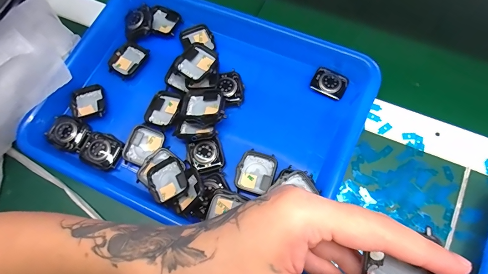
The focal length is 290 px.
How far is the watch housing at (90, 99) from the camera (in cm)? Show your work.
Edges: (70, 101), (105, 101)
Physical size: about 4.0 cm
Size in pixels = 105 - 70 = 35 px
Depth = focal length * physical size / size in pixels = 290 * 4.0 / 35 = 33.1 cm
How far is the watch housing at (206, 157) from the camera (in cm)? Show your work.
Edges: (188, 160), (223, 151)
Physical size: about 3.8 cm
Size in pixels = sqrt((223 - 188)^2 + (160 - 151)^2) = 36 px
Depth = focal length * physical size / size in pixels = 290 * 3.8 / 36 = 30.6 cm
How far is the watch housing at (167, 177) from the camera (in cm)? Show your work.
Edges: (149, 190), (185, 169)
Physical size: about 4.3 cm
Size in pixels = sqrt((185 - 149)^2 + (190 - 169)^2) = 42 px
Depth = focal length * physical size / size in pixels = 290 * 4.3 / 42 = 29.7 cm
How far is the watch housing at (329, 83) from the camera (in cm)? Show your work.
Edges: (313, 76), (345, 90)
Physical size: about 4.0 cm
Size in pixels = sqrt((345 - 313)^2 + (90 - 76)^2) = 35 px
Depth = focal length * physical size / size in pixels = 290 * 4.0 / 35 = 33.1 cm
